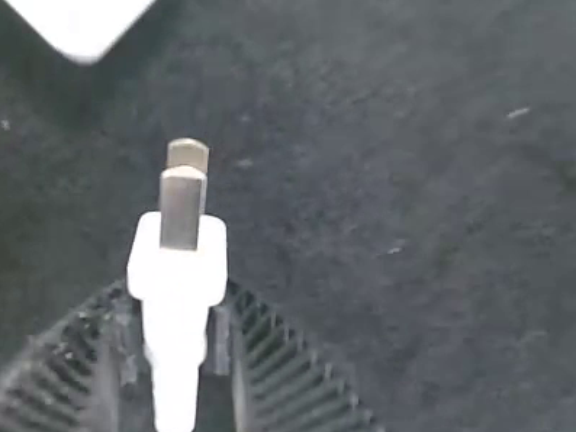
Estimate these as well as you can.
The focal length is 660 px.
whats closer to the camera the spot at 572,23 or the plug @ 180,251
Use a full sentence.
Of the spot at 572,23 and the plug @ 180,251, the lower depth value goes to the plug @ 180,251.
